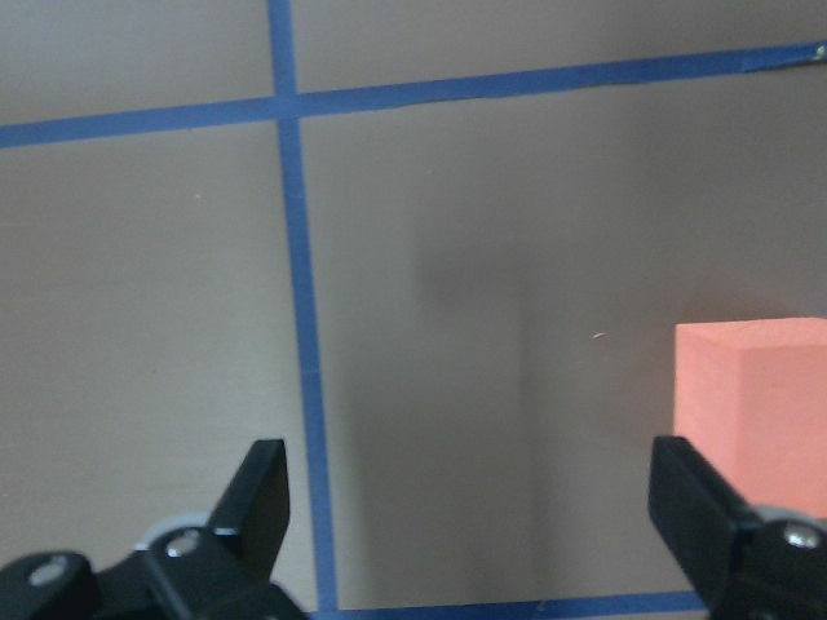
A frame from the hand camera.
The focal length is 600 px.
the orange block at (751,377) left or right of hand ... right
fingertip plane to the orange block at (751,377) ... 5.3 centimeters
